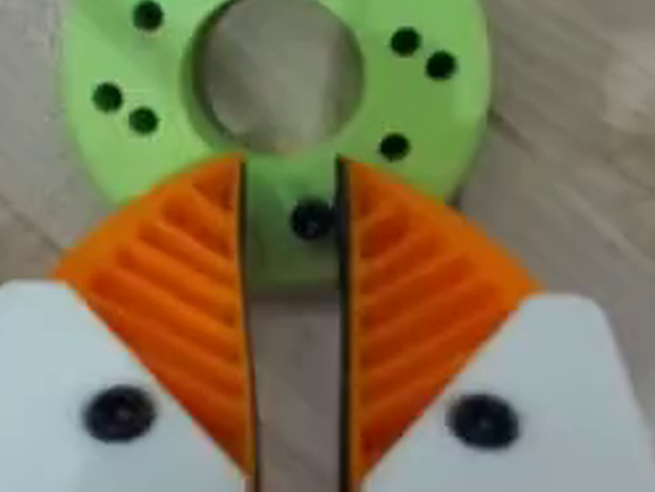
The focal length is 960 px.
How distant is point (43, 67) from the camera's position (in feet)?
0.72

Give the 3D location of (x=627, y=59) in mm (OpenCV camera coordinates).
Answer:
(68, -43, 219)

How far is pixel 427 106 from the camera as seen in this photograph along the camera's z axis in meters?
0.20

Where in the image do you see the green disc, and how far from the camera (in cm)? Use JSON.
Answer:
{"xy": [277, 53], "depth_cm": 21.4}

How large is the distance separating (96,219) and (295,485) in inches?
3.22

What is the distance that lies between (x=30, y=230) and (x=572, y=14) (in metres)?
0.14

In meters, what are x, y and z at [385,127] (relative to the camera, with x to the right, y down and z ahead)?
(0.012, -0.025, 0.203)

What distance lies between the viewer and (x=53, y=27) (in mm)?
218

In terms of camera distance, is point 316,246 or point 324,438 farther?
point 324,438

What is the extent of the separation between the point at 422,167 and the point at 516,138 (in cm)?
3.1

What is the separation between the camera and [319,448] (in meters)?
0.24

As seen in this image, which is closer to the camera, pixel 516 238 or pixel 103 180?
pixel 103 180

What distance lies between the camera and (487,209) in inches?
8.94

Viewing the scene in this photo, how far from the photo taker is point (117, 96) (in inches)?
8.00

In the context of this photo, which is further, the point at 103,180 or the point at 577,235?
the point at 577,235

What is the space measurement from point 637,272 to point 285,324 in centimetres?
8.4

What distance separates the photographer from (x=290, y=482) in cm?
24.2

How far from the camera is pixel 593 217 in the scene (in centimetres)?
22.7
